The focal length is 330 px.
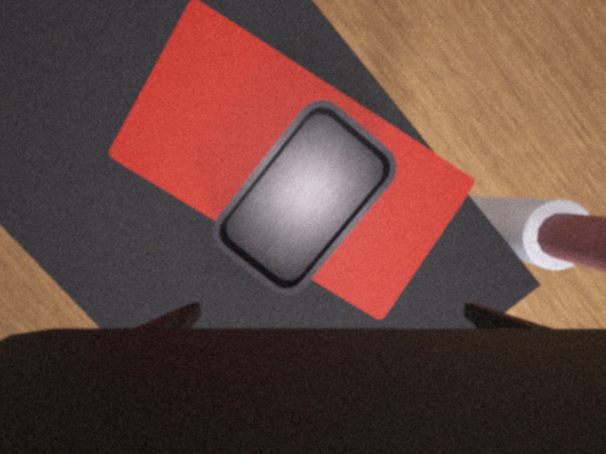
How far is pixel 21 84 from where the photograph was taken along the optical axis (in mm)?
420

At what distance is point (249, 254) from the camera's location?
435 millimetres

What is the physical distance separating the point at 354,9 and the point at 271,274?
102.9cm

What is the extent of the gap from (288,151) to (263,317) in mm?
227

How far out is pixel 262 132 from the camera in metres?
0.421

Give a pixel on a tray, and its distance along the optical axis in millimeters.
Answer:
(305, 197), 427 millimeters

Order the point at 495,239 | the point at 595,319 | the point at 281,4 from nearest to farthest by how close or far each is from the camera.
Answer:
the point at 281,4 → the point at 495,239 → the point at 595,319

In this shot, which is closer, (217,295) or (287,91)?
(287,91)

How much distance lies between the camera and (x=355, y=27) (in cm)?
107.5

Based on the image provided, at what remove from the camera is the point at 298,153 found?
1.381ft

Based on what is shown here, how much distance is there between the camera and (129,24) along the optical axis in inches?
16.14

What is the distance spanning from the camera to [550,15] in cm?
106.2

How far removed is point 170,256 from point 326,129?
0.268 metres

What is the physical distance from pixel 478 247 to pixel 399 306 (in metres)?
0.132

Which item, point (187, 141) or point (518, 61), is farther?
point (518, 61)

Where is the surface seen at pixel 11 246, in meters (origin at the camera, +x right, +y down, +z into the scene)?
(-1.047, 0.070, 1.180)

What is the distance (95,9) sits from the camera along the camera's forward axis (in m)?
0.408

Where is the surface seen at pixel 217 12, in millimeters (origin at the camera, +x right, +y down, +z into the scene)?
(-106, -266, 405)
